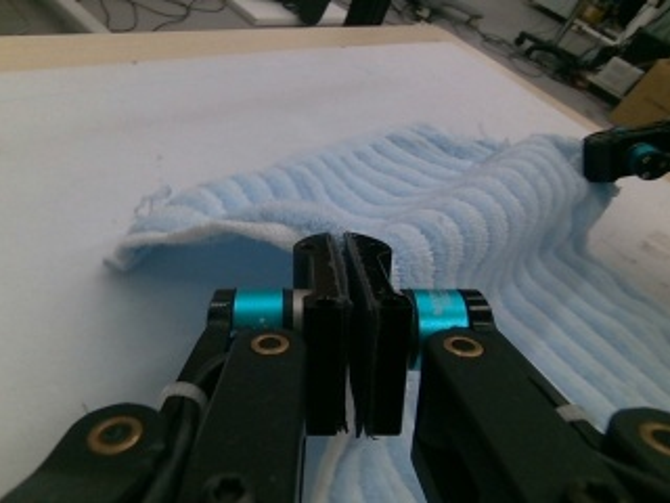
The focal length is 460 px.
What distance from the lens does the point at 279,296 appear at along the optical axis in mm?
82

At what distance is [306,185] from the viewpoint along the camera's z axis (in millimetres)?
243

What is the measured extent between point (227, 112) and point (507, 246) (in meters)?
0.18

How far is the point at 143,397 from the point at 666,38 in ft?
12.53

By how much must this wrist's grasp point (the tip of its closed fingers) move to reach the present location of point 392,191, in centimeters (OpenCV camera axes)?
(3.3, -4.2, 15.0)

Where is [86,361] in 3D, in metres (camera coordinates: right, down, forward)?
(-0.082, 0.036, 0.143)

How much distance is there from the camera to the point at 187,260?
18.7 cm

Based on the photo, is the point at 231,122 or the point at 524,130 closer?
the point at 231,122

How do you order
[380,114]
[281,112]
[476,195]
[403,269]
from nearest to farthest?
[403,269]
[476,195]
[281,112]
[380,114]

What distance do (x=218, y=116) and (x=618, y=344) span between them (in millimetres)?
250

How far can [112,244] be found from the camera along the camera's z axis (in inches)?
7.01

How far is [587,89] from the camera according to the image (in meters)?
2.98

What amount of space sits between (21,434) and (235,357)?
4.02 inches

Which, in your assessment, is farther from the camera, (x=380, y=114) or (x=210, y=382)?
(x=380, y=114)

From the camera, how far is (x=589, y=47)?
10.622ft

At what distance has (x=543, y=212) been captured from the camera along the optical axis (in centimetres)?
23.7

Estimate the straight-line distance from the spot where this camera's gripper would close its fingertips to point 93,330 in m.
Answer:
0.09

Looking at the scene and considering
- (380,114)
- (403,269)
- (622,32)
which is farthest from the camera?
(622,32)

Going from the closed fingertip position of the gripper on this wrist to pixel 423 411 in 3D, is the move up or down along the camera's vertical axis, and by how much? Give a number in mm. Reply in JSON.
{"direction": "down", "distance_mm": 18}

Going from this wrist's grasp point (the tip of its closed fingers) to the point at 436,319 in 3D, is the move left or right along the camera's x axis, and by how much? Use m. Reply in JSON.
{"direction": "right", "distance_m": 0.018}

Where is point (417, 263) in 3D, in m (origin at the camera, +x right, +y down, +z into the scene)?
(0.031, 0.004, 0.175)

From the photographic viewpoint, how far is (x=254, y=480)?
1.82 inches

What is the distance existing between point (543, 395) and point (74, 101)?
257mm

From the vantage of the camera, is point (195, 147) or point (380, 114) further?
point (380, 114)

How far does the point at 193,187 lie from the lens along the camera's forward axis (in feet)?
0.70

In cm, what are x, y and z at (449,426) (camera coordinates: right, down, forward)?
(1.6, 2.4, 6.5)

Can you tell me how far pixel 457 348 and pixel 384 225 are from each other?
114 millimetres
